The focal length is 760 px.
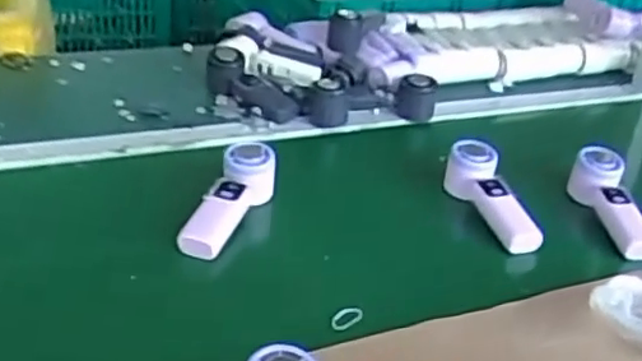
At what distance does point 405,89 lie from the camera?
110.2 cm

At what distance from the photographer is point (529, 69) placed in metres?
1.265

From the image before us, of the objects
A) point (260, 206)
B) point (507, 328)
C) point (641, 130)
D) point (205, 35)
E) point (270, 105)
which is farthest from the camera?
point (205, 35)

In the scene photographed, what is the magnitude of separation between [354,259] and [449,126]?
35.2cm

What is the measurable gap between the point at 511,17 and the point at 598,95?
0.240 meters

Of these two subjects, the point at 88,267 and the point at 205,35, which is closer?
the point at 88,267

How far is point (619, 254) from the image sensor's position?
84.7 cm

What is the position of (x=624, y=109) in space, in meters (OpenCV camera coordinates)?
(0.520, -0.122, 1.298)

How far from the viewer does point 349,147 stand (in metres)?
1.045

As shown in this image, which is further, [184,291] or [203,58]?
[203,58]

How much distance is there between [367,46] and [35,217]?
64.0 cm

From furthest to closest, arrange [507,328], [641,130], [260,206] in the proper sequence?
[641,130]
[260,206]
[507,328]

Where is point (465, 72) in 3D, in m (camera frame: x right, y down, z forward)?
(0.231, -0.173, 1.213)

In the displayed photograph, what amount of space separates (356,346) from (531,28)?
95.4 centimetres

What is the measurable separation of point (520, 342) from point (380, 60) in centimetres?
60.6

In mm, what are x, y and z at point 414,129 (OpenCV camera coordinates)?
(136, -74, 1102)

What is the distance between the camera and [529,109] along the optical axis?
123.4 cm

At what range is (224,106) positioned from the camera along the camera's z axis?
105.6 cm

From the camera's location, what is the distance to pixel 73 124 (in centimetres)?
97.3

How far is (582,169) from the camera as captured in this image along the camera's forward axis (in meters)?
0.939

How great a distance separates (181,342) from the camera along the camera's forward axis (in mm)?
807

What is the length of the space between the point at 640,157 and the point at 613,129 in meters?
0.126

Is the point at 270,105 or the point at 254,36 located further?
the point at 254,36
